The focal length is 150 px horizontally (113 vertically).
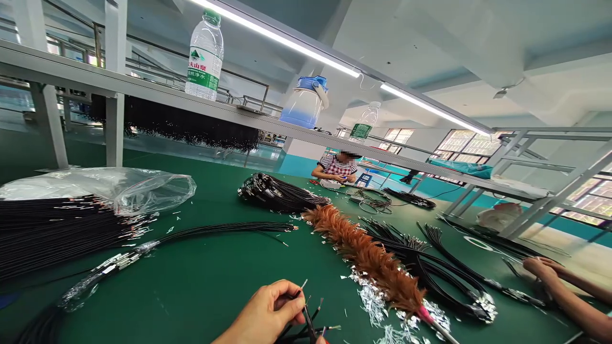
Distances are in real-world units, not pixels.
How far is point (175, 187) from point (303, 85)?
0.692 m

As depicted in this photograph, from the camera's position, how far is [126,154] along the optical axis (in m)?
0.819

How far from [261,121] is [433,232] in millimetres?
1210

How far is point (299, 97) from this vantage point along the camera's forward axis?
17.76 inches

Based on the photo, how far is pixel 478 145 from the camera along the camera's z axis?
7132mm

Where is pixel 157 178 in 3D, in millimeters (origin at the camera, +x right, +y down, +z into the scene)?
(-478, 32, 496)

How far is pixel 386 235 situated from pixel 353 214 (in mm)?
197

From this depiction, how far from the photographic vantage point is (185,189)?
633mm

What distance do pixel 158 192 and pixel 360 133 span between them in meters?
0.768

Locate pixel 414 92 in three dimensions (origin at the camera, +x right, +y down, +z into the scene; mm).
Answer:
(730, -680, 970)

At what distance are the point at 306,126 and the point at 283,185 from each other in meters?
0.454

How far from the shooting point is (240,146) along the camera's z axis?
193.5 centimetres

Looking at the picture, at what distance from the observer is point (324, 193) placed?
1053 millimetres

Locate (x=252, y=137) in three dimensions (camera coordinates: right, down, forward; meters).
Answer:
(-0.619, -0.574, 1.887)

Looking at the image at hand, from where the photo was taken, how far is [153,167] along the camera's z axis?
932mm

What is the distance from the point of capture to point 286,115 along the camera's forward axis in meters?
0.452

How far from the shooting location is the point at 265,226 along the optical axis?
1.681 ft
